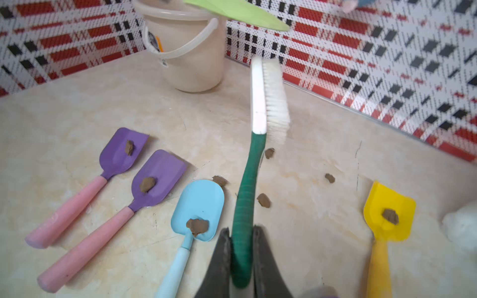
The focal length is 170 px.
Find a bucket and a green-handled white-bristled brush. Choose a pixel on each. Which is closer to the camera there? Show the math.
Bucket: pixel (182, 32), depth ≈ 33.9 cm
Green-handled white-bristled brush: pixel (270, 117), depth ≈ 12.5 cm
Comparison: 12.5 < 33.9
Answer: green-handled white-bristled brush
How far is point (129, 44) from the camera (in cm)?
61.3
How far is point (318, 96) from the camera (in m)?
0.525
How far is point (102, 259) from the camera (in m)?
0.224
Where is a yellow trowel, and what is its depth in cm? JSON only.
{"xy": [390, 209], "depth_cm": 28.4}
